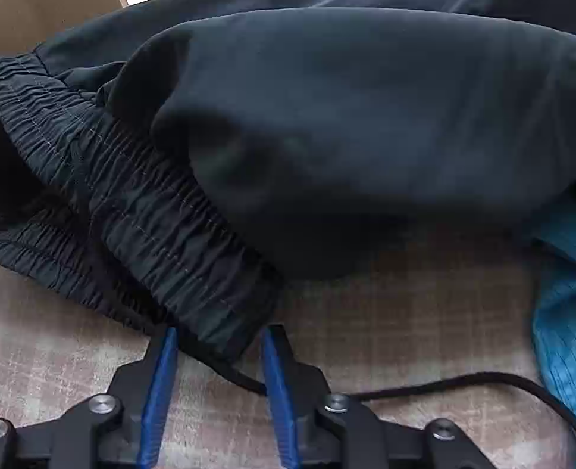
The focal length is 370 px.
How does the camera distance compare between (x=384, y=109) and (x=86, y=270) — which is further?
(x=86, y=270)

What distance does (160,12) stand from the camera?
0.177m

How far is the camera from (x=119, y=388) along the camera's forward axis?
0.078m

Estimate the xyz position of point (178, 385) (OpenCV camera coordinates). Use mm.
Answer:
(-45, 66, 145)

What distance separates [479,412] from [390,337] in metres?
0.050

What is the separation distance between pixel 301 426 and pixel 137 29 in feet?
0.684

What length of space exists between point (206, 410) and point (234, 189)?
0.298ft

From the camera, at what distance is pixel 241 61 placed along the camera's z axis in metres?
0.111

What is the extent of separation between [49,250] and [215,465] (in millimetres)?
132

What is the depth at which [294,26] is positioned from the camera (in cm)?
10.8

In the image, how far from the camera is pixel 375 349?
0.140m

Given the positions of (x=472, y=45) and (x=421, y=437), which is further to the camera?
(x=472, y=45)

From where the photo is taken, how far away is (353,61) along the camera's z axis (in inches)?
4.15

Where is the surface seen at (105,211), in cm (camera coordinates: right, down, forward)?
(-7.2, -1.0, 13.4)

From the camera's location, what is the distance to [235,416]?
0.443 ft

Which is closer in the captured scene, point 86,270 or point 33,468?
point 33,468

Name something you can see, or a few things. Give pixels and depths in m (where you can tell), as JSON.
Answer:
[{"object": "black cord", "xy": [484, 379]}, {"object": "gathered waistband", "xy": [122, 198], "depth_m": 0.134}]

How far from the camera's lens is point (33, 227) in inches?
6.44
